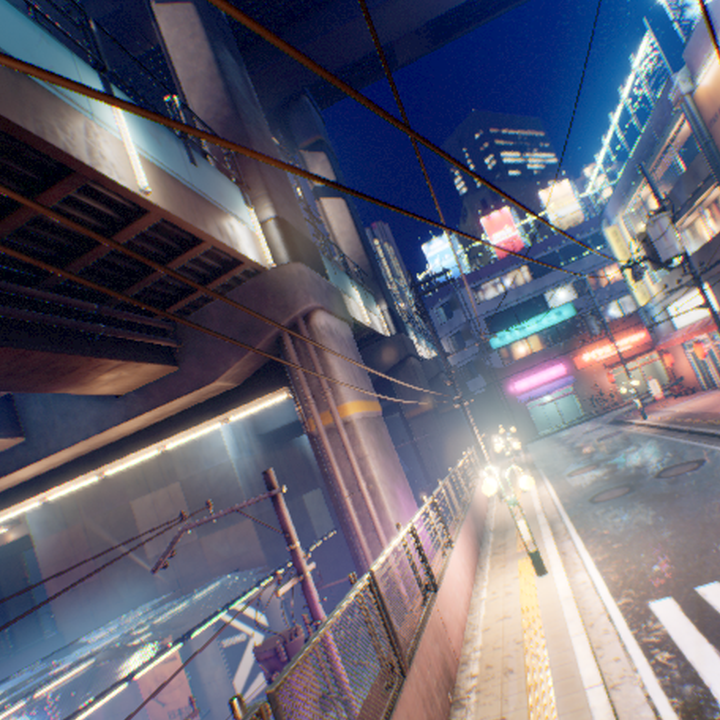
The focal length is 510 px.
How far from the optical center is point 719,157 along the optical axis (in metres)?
17.6

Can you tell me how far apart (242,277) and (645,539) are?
12.1 meters

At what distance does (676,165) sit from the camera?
2117 centimetres

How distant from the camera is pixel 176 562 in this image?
25.9m

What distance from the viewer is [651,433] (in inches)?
856

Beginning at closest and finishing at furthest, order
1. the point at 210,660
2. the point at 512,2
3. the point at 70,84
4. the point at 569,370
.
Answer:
the point at 70,84 → the point at 210,660 → the point at 512,2 → the point at 569,370

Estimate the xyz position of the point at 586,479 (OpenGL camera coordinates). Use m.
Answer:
(8.48, -4.47, -17.83)

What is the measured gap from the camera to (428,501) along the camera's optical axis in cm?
994

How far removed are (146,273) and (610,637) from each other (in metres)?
11.9

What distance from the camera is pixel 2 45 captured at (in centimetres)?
785

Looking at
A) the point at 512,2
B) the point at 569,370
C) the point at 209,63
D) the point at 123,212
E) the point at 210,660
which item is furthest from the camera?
the point at 569,370

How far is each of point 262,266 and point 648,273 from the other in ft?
81.2

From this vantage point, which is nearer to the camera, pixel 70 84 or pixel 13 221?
pixel 70 84

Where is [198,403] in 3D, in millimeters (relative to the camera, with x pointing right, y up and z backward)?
(-4885, -1397, -16147)

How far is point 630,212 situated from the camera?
1153 inches

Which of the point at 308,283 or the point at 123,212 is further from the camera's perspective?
the point at 308,283

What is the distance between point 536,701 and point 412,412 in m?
21.7

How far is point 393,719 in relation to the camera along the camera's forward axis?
478 cm

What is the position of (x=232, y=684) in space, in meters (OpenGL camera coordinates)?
(-6.00, -15.72, -24.44)

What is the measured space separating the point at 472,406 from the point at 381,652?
42589mm

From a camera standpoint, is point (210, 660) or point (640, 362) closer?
point (210, 660)

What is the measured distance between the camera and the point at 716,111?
16487 millimetres

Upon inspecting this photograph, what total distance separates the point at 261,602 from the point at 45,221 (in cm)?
1935
